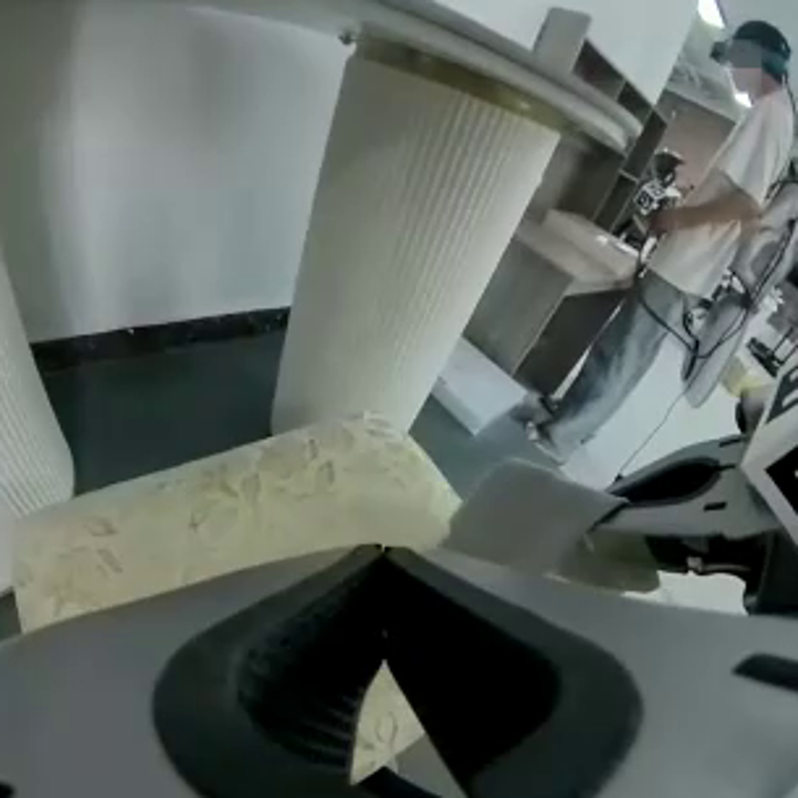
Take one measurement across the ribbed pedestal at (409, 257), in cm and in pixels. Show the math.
Physical span ≈ 25.2 cm
Endpoints: (308, 233), (486, 276)
Span in the image = √((486 - 308)² + (276 - 233)²) = 183 px
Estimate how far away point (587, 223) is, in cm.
150.1
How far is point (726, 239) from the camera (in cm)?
100.2
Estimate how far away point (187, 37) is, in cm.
52.9
